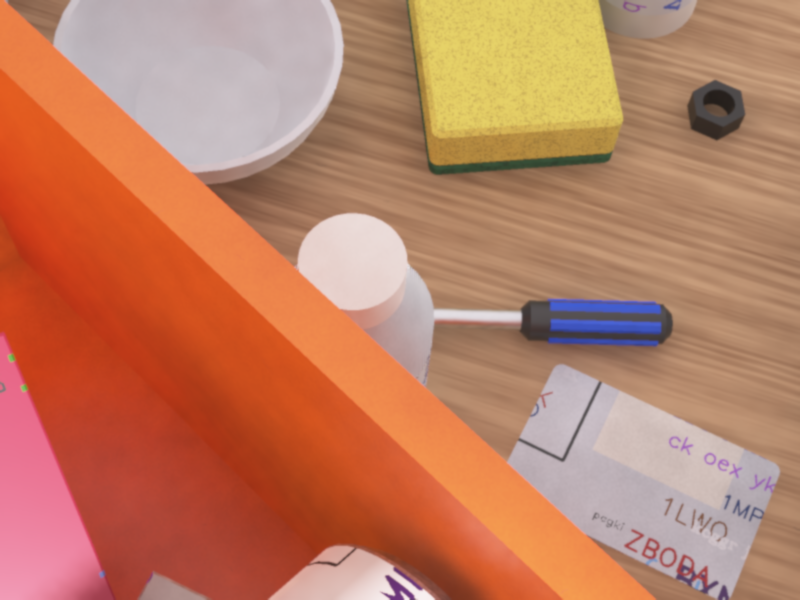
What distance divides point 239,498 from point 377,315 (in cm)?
11.6

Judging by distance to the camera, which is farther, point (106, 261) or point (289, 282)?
point (106, 261)

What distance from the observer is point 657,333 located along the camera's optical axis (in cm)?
47.0

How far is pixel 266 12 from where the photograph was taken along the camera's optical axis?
52.1 centimetres

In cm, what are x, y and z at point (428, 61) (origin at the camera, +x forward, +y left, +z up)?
(49.9, -1.1, 9.0)

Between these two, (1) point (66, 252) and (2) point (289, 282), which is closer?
(2) point (289, 282)

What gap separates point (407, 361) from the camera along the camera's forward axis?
1.266ft

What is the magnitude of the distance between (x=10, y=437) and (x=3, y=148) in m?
0.10

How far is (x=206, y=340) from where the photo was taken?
0.35 m

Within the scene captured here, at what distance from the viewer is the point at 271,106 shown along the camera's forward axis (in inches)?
20.38

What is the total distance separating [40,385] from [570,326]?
0.19 meters

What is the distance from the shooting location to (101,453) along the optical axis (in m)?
0.45

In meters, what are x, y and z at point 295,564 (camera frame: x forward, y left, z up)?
(0.439, 0.035, -0.088)

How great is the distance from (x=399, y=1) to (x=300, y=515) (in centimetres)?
23.3

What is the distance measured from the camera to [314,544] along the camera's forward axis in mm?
432

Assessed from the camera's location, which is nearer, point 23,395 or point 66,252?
point 23,395

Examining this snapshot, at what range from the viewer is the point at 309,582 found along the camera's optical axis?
0.32 metres
